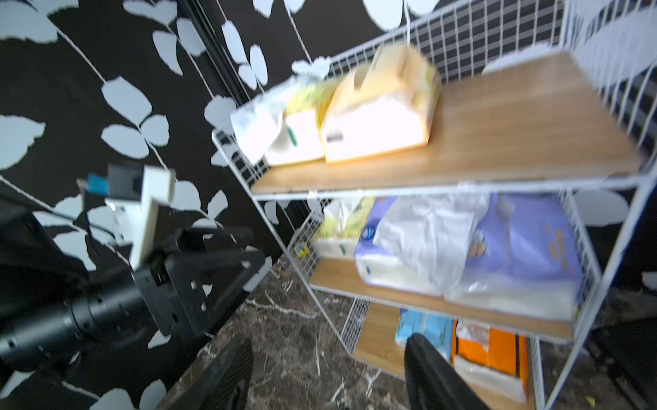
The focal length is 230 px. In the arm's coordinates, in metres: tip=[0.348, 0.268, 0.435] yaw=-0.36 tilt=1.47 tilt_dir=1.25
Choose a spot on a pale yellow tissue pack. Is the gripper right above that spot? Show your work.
Pale yellow tissue pack: pixel (379, 113)
Where the gripper would land: (333, 351)
Gap right in the image ≈ 0.059 m
Gap up in the image ≈ 0.139 m
Image right, in the arm's axes = (cos(yaw), sin(yaw)) = (cos(-0.36), sin(-0.36)) = (0.936, -0.352)
Image up, in the arm's axes = (-sin(yaw), cos(yaw)) = (0.352, 0.936)
Move = gap right * image right + gap up * image up = 0.059 * (0.936, -0.352) + 0.139 * (0.352, 0.936) = (0.104, 0.109) m
Goal = tip + move = (0.348, 0.268) + (0.104, 0.109) = (0.452, 0.377) m
Distance to move = sqrt(0.104^2 + 0.109^2) = 0.151 m
Lined up (within 0.02 m)? 0.151 >= 0.02, so no
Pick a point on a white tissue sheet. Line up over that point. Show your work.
White tissue sheet: pixel (425, 229)
Where the gripper would land: (333, 351)
Gap right in the image ≈ 0.074 m
Gap up in the image ≈ 0.128 m
Image right, in the arm's axes = (cos(yaw), sin(yaw)) = (cos(-0.36), sin(-0.36)) = (0.936, -0.352)
Image up, in the arm's axes = (-sin(yaw), cos(yaw)) = (0.352, 0.936)
Move = gap right * image right + gap up * image up = 0.074 * (0.936, -0.352) + 0.128 * (0.352, 0.936) = (0.114, 0.094) m
Goal = tip + move = (0.348, 0.268) + (0.114, 0.094) = (0.462, 0.362) m
Distance to move = sqrt(0.114^2 + 0.094^2) = 0.148 m
Lined up already (within 0.02 m)? 0.148 >= 0.02, so no
